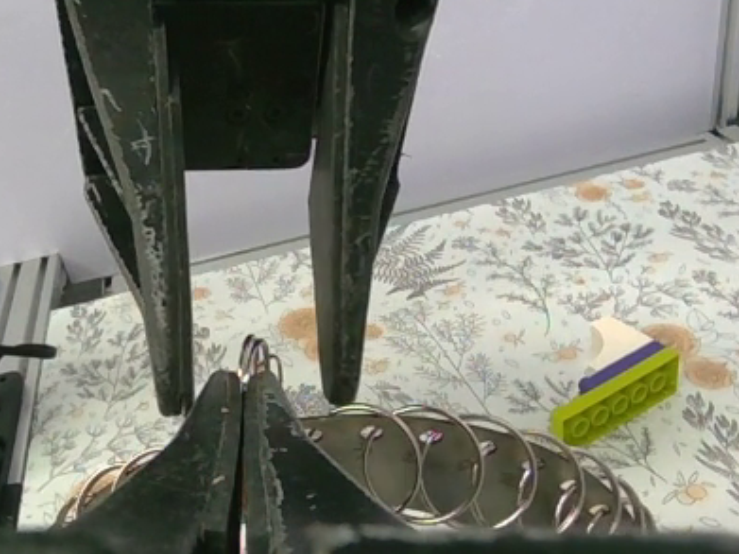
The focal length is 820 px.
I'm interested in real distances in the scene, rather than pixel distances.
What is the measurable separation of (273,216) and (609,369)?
42.6cm

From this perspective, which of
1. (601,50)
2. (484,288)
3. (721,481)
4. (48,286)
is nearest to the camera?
(721,481)

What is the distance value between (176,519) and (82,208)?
2.583ft

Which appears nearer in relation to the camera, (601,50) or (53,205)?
(53,205)

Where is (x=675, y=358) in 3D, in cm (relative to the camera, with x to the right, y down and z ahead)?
(18.7, 5.1, 54.1)

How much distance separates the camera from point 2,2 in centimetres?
69.0

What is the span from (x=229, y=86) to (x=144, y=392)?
0.46 metres

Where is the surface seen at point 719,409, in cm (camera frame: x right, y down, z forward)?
(21.3, 8.2, 54.0)

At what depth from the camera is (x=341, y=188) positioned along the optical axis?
0.542ft

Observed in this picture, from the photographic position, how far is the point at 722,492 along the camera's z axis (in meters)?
0.48

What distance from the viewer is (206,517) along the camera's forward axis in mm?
81

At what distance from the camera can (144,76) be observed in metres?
0.16

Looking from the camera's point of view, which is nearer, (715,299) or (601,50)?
(715,299)

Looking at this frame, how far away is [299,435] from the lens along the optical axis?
4.30 inches

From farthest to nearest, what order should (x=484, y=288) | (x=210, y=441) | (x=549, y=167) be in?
(x=549, y=167), (x=484, y=288), (x=210, y=441)

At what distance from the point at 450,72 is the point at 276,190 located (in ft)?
0.68

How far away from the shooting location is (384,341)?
25.12 inches

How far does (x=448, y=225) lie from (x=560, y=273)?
0.12m

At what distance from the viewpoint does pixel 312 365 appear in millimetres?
625

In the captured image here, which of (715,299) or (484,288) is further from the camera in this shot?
(484,288)

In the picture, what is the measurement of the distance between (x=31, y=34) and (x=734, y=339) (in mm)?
622

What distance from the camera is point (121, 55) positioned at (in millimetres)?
156

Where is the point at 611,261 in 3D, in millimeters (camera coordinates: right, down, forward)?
(189, -12, 689)
